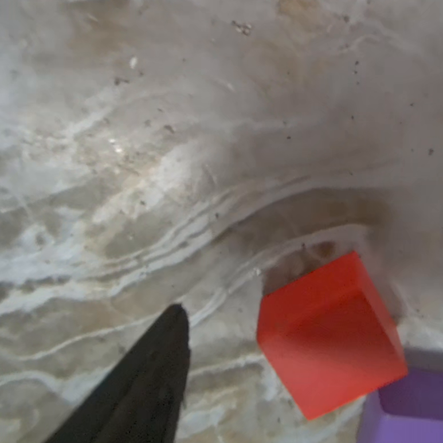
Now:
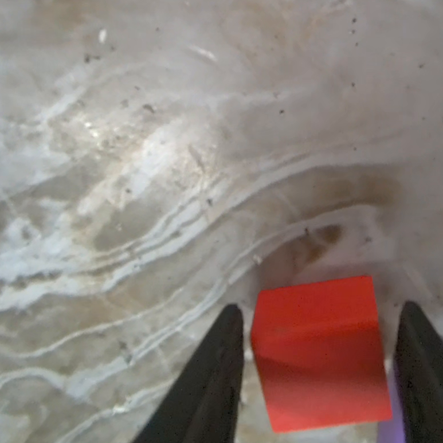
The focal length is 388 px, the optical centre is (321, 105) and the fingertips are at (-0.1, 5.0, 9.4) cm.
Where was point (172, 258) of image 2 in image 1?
[177, 267]
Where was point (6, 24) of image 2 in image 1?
[45, 47]
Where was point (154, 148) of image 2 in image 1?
[170, 165]
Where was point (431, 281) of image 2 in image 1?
[412, 296]
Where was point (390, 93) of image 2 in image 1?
[384, 126]
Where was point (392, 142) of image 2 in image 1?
[384, 170]
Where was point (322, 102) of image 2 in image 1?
[325, 131]
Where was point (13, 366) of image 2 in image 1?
[11, 369]
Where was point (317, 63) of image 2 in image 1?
[322, 97]
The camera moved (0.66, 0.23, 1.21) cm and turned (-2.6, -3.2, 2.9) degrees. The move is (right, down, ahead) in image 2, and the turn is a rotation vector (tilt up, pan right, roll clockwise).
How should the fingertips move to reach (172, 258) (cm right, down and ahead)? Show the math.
Match in image 1: (177, 267)
Lens distortion: small
Without the rotation = (177, 267) rotated by (2.6, 3.2, -2.9) degrees = (211, 250)
Disparity in x = 211 − 172 = 39 px
Pixels from centre = 211 − 321 = -110 px
Depth = (focal length × move right − pixels from centre × move ahead) ÷ disparity = (388 × 0.66 − (-110) × 1.21) ÷ 39 = (256.08 − (-133.1)) ÷ 39 = 389.18 ÷ 39 = 10.0 cm
Right of the camera ≈ -3.8 cm
Down from the camera ≈ 3.7 cm
From the fingertips = (right, down, depth) − fingertips = (-3.8, 3.7, 10.0) − (-0.1, 5.0, 9.4) = (-3.7, -1.3, 0.6) cm
Would the fingertips close on that exact spot? maybe
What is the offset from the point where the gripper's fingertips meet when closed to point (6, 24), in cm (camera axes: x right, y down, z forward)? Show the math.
Match in image 1: (45, 47)
Lens distortion: small
Without the rotation = (45, 47) rotated by (2.6, 3.2, -2.9) degrees = (72, 45)
Disparity in x = 72 − 6 = 66 px
Pixels from centre = 72 − 321 = -249 px
Depth = (focal length × move right − pixels from centre × move ahead) ÷ disparity = (388 × 0.66 − (-249) × 1.21) ÷ 66 = (256.08 − (-301.29)) ÷ 66 = 557.37 ÷ 66 = 8.4 cm
Right of the camera = (x − centre x) × depth ÷ focal length = (6 − 321) × 8.4 ÷ 388 = -6.8 cm
Down from the camera = (y − centre y) × depth ÷ focal length = (24 − 105) × 8.4 ÷ 388 = -1.8 cm
From the fingertips = (right, down, depth) − fingertips = (-6.8, -1.8, 8.4) − (-0.1, 5.0, 9.4) = (-6.7, -6.8, -1.0) cm
Would the fingertips close on that exact spot? no
